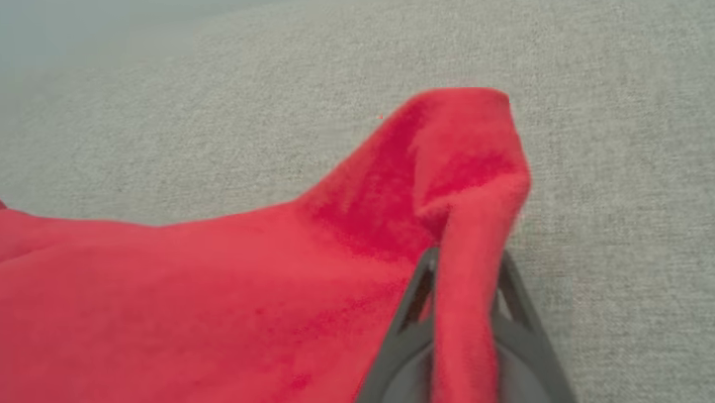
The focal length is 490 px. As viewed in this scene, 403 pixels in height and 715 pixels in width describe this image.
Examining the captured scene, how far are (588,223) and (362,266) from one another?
73 mm

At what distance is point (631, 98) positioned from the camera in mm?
177

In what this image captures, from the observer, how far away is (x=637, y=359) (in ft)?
0.38

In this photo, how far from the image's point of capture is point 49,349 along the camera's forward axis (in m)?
0.16

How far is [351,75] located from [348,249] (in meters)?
0.14

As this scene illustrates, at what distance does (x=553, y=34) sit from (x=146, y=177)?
208mm

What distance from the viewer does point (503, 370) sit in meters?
0.07

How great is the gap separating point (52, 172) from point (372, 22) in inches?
7.75

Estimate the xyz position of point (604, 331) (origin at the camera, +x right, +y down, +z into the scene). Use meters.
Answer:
(0.067, 0.036, 0.123)

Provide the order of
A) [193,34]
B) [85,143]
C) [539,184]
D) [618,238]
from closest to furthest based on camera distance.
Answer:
[618,238] < [539,184] < [85,143] < [193,34]

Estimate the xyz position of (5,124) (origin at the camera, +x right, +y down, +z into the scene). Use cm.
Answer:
(-24.5, -5.4, 38.5)

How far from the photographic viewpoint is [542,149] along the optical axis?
0.571 feet

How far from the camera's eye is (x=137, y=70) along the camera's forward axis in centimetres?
37.2

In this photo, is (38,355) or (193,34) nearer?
(38,355)

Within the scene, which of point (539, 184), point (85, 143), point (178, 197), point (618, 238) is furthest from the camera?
point (85, 143)

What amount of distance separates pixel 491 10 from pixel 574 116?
0.11 meters

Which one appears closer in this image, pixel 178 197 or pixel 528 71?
pixel 528 71

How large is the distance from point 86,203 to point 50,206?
2.5cm

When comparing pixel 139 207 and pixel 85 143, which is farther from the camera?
pixel 85 143

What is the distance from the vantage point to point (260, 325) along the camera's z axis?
0.14m

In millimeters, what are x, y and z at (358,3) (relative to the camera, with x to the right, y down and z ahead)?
(2, -135, 341)

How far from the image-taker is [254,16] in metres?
0.40

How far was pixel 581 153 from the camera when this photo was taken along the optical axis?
6.54 inches
